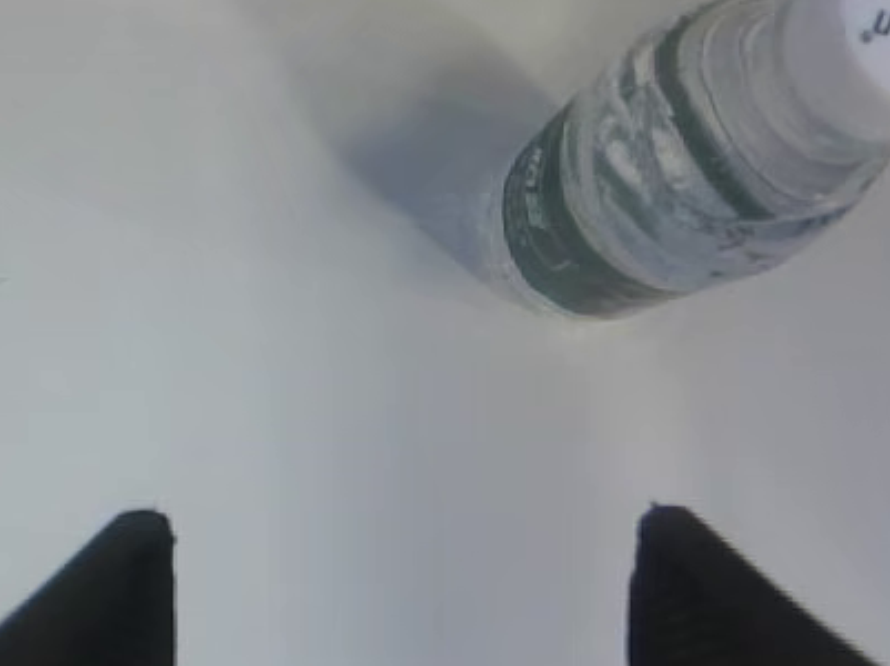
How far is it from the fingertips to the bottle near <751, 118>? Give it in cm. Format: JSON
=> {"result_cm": 11.6}
